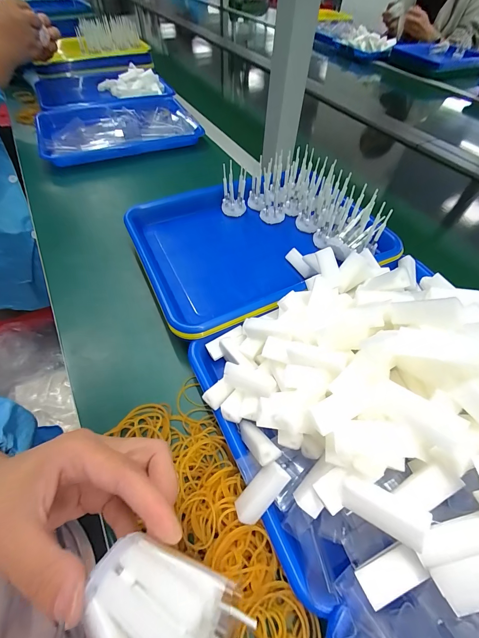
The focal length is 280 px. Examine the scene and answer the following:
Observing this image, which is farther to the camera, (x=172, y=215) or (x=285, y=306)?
(x=172, y=215)

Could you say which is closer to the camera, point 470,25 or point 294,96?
point 294,96

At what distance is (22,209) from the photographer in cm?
74.7

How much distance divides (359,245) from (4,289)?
101.4 cm

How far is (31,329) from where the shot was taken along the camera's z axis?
1074 mm

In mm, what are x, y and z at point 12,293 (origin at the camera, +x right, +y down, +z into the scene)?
(-716, -81, 891)

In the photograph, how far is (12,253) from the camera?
787 millimetres

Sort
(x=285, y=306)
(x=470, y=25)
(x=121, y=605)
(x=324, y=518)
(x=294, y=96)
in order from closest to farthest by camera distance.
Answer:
1. (x=121, y=605)
2. (x=324, y=518)
3. (x=285, y=306)
4. (x=294, y=96)
5. (x=470, y=25)

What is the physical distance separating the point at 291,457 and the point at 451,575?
0.113m

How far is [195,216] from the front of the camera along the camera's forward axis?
0.449 metres

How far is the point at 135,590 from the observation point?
125 millimetres

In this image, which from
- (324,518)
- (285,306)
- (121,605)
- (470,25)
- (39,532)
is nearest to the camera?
(121,605)

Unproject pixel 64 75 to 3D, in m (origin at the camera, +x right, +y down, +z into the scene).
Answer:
(-0.553, -0.771, 0.892)

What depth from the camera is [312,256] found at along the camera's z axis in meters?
0.353

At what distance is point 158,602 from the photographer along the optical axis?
12.0 centimetres

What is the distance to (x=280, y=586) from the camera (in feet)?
0.668

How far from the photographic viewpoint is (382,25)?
1.380 m

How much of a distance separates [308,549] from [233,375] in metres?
0.143

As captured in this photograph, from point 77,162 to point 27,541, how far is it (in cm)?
66.7

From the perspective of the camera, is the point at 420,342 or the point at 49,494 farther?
the point at 420,342

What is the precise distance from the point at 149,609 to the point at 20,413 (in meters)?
0.225

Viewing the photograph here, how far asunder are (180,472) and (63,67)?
1239mm

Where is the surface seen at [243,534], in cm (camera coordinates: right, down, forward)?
(0.3, 16.0, 20.9)
